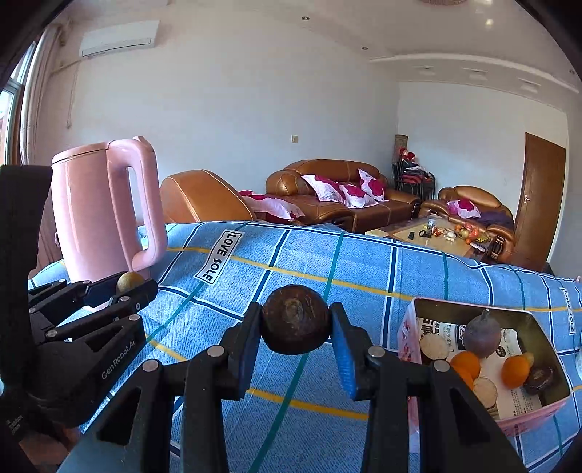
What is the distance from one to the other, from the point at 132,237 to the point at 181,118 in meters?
2.071

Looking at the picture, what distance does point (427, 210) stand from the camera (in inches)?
110.61

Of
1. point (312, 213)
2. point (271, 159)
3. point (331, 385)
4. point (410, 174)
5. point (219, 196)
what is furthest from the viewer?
point (410, 174)

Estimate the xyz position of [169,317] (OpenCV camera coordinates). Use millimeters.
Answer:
(-146, 78, 226)

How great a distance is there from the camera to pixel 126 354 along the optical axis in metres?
0.078

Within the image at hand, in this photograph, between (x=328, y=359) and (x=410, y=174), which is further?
(x=410, y=174)

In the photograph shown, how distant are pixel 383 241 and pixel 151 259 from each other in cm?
31.3

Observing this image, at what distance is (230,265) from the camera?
29.3 centimetres

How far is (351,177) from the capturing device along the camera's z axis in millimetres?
2774

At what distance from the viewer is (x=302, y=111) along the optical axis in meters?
2.397

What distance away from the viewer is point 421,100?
3079 mm

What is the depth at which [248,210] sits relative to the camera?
1.025 metres

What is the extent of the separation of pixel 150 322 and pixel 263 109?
99.62 inches

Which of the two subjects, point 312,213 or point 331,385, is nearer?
point 331,385

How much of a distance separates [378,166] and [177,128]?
3242 millimetres

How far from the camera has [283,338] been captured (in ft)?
0.336

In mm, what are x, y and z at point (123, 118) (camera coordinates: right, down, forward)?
(-1535, -1193, 1308)

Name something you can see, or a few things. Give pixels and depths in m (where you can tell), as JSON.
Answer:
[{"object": "pink box", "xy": [546, 411]}, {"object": "dark brown fruit", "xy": [295, 324], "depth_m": 0.103}]
